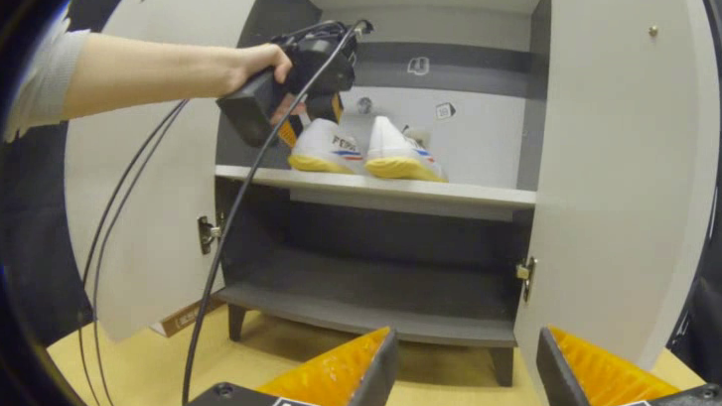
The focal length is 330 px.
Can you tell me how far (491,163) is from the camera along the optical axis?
580mm

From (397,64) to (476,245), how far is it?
1.495 feet

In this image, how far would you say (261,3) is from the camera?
442mm

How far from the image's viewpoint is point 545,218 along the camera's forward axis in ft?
0.90

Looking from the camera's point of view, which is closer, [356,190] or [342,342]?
[356,190]

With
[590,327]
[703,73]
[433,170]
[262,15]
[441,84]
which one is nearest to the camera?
[703,73]

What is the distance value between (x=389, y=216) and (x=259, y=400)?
1.791ft

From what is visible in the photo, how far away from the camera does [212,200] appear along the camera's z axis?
448 mm

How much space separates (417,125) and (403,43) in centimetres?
21.6

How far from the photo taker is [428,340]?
0.34 m

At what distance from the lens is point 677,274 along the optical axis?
3.14 inches

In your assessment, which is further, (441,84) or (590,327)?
(441,84)

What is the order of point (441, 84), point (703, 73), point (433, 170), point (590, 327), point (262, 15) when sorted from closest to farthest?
point (703, 73) < point (590, 327) < point (433, 170) < point (262, 15) < point (441, 84)

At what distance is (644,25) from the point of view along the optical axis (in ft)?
0.32

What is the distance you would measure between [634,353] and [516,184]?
51.7cm

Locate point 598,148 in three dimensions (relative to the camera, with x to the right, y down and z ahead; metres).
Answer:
(0.158, -0.045, 0.169)

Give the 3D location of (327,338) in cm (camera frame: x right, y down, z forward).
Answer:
(-7.6, 26.7, 52.3)

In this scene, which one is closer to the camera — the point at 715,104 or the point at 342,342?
the point at 715,104

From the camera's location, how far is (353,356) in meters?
0.12

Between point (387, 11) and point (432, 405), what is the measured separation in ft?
2.76

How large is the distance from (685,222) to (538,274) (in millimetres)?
214

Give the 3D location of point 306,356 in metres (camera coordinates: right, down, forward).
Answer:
(-0.109, 0.277, 0.464)

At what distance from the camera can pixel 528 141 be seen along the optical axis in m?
0.47
